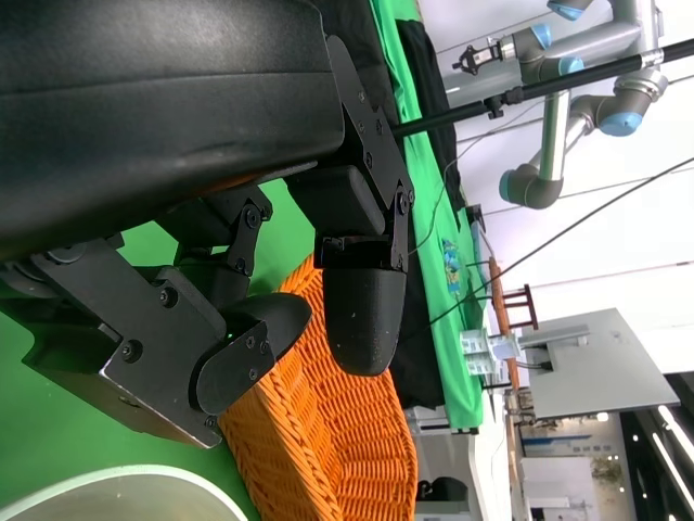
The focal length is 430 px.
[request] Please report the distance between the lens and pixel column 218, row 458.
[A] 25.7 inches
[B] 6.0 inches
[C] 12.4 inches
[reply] [C]
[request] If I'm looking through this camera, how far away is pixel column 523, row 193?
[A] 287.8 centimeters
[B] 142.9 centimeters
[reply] [B]
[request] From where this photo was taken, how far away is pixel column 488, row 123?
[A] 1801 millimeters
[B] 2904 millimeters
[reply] [A]
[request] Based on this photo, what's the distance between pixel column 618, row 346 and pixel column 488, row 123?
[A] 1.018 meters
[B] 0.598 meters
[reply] [A]
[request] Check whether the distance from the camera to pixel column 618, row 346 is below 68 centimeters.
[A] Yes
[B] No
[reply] [B]
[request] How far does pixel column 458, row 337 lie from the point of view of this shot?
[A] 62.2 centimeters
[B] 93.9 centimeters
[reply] [B]
